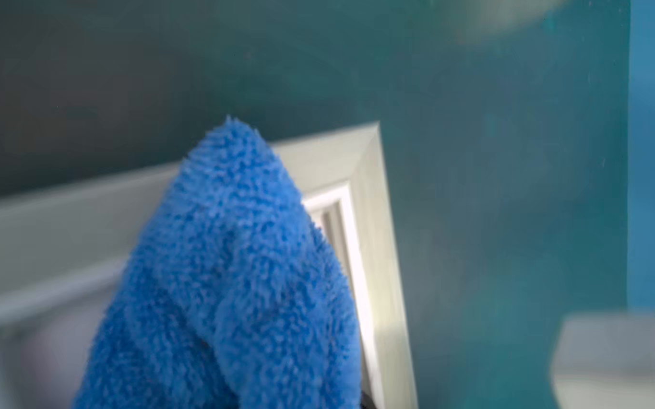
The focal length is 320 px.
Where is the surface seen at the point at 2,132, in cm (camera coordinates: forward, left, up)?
(6.8, 7.8, 1.6)

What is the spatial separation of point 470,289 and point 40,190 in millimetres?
216

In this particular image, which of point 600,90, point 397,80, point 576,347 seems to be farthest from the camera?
point 600,90

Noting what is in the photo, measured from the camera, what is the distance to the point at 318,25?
0.407 ft

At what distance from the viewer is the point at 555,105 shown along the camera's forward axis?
273 millimetres

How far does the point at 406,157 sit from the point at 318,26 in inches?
2.85

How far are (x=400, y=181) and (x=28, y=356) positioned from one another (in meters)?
0.15

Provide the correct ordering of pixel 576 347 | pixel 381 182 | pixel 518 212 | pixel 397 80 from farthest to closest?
pixel 518 212 > pixel 397 80 > pixel 381 182 > pixel 576 347

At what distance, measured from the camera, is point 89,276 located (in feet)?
0.24

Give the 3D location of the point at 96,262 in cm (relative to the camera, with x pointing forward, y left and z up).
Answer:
(7.3, 5.6, -1.3)

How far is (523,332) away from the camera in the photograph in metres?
0.26

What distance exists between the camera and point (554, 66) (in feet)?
0.87

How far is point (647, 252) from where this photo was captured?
1.375 ft

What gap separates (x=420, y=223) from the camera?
0.17 metres

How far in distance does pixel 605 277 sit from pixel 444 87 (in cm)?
33.6

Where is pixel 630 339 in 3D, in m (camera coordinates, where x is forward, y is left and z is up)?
(0.087, -0.072, -0.030)

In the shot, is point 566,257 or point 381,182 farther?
point 566,257

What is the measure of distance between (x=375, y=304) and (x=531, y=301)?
0.19m

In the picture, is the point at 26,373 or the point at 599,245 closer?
the point at 26,373

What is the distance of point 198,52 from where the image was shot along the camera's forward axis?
0.316ft

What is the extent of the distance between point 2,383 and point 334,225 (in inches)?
3.85

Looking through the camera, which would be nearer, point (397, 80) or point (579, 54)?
point (397, 80)

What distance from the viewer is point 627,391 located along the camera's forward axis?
7.8 centimetres
